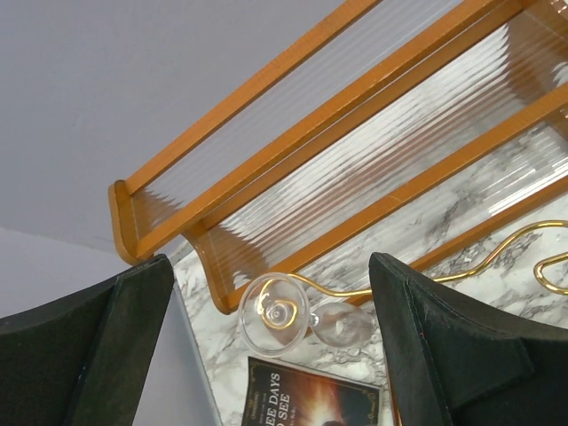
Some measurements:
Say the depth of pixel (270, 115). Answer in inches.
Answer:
I'd say 13.5 in.
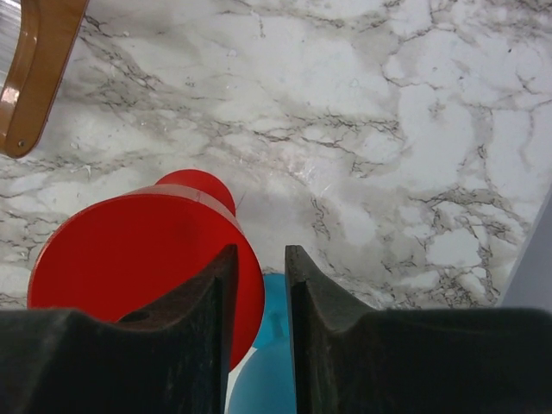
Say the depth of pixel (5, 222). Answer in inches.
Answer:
I'd say 10.4 in.
